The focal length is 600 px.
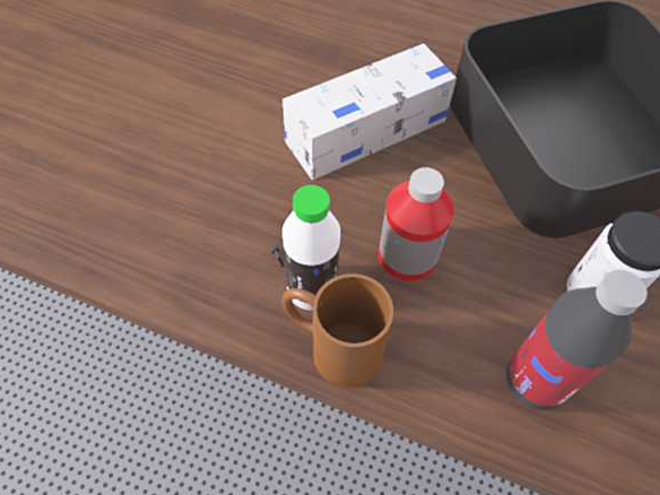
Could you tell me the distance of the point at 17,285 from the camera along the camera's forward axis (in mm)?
1309

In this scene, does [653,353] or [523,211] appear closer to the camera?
[653,353]

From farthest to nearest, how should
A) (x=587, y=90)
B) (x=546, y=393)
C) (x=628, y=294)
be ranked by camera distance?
1. (x=587, y=90)
2. (x=546, y=393)
3. (x=628, y=294)

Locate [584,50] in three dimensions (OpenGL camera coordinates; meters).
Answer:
(0.347, 0.269, -0.811)

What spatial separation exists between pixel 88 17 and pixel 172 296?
46.9cm

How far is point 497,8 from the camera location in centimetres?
87.4

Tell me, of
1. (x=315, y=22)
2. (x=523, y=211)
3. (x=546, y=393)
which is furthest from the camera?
(x=315, y=22)

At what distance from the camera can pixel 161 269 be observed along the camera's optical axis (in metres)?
0.637

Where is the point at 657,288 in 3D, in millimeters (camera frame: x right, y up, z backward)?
(352, -44, -636)

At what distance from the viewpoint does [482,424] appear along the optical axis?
557mm

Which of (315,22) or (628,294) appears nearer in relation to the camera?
(628,294)

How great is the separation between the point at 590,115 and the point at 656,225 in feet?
0.886

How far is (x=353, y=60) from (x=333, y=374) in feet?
1.486

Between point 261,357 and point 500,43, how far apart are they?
487 millimetres

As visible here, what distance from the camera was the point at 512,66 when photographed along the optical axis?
2.600 feet

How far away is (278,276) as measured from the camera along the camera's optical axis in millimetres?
635

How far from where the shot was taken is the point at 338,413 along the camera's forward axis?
1.175 meters

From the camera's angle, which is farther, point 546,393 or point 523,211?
point 523,211

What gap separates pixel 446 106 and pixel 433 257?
0.226 metres

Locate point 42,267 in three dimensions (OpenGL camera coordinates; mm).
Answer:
(-304, -21, -635)

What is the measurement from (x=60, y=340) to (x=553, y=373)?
106.1cm

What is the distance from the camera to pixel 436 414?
0.561 meters

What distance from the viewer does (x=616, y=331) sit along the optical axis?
435mm
